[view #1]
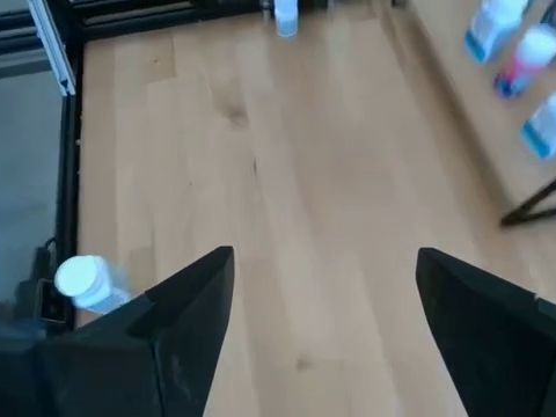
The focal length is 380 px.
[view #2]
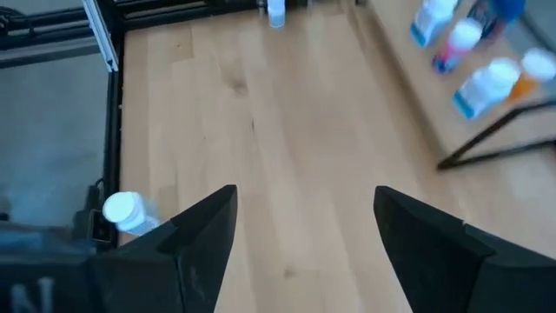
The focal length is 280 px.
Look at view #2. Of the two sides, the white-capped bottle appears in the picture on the left.
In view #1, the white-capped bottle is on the left.
